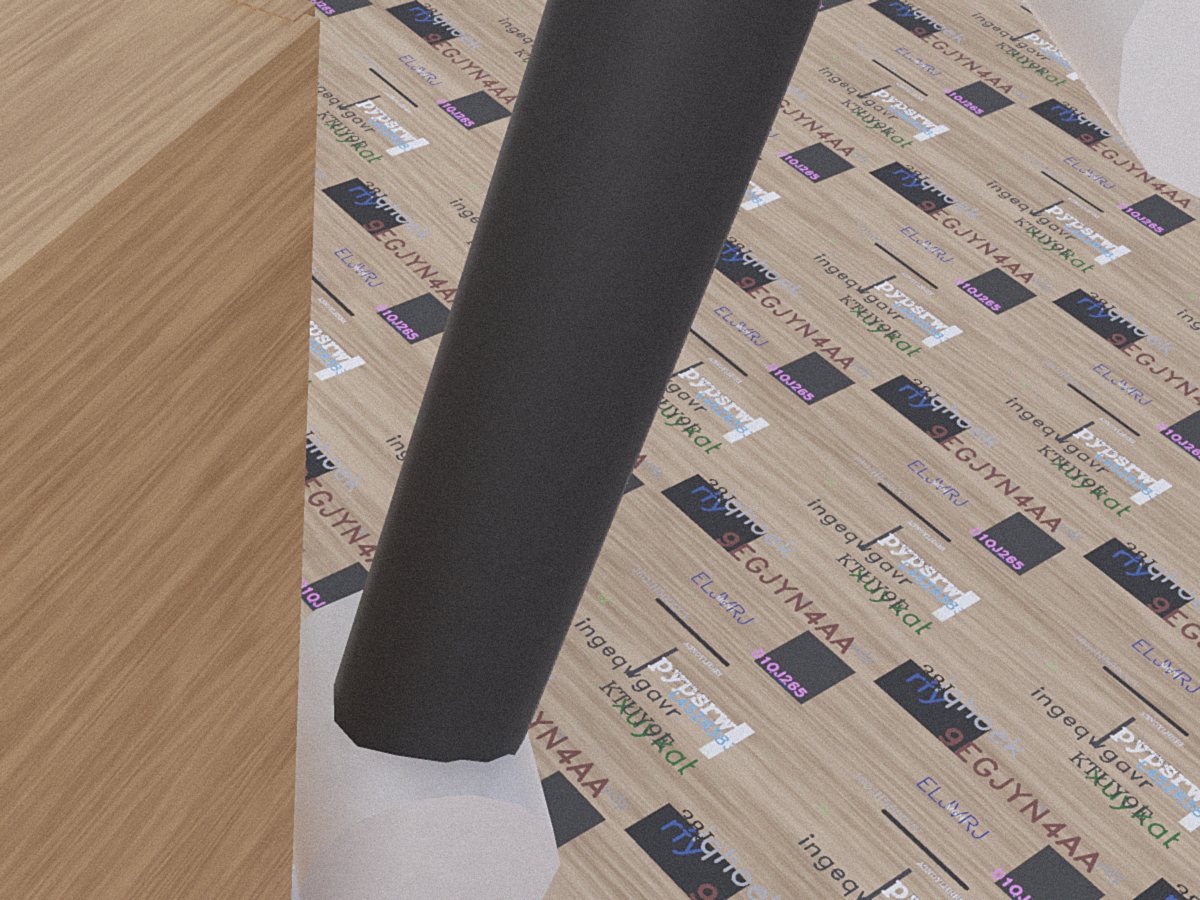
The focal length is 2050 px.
Point <467, 829> appears at a camera distance of 68.5 centimeters.
Between point <137, 113> and point <601, 67>, the object deeper in the scene is point <601, 67>.
In terms of distance to the camera, between point <572, 342> and point <563, 891> the larger belongs to point <563, 891>.
The distance between the lens and point <431, 892> is 70.4 centimeters.
Point <456, 866> lies at roughly 69.7 centimeters from the camera.
